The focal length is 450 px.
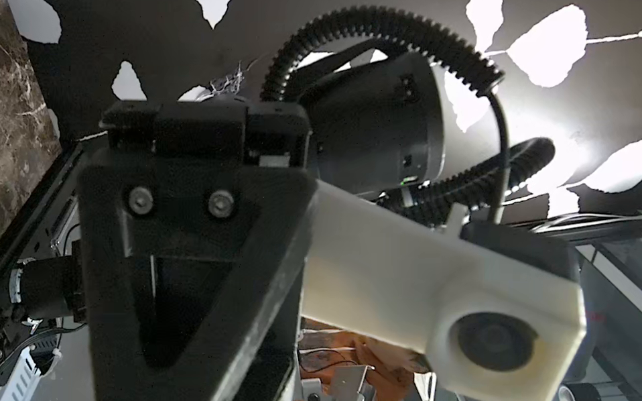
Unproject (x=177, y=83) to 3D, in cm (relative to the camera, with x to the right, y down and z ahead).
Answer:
(-21.9, -16.9, 67.5)

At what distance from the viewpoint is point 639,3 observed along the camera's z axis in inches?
29.77

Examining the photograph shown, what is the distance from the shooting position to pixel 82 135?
26.64 inches

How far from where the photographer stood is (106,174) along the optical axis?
0.374 ft

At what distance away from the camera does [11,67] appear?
49.2cm

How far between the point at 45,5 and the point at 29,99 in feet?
0.493

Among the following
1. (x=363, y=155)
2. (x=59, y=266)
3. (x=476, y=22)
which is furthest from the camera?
(x=476, y=22)

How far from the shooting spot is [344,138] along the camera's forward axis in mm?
212

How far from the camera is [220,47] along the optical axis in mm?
667

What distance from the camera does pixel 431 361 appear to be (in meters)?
0.160

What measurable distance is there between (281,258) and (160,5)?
2.052 ft

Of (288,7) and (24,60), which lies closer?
(24,60)

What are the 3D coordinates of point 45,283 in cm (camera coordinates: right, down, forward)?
(-28.0, 7.9, 40.5)

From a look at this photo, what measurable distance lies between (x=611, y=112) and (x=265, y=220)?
833 mm

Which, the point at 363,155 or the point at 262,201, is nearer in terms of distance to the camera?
the point at 262,201

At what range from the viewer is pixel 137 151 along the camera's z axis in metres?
0.132

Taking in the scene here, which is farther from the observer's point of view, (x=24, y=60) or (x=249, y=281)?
(x=24, y=60)

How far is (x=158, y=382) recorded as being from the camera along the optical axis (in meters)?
0.076

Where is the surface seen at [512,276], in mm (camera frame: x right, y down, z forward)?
(51, 21, 148)

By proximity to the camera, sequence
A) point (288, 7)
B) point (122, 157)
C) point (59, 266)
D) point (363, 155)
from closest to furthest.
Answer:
1. point (122, 157)
2. point (363, 155)
3. point (59, 266)
4. point (288, 7)

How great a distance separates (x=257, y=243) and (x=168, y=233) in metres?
0.028

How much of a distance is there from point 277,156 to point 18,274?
0.405 m

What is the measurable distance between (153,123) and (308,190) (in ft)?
0.169
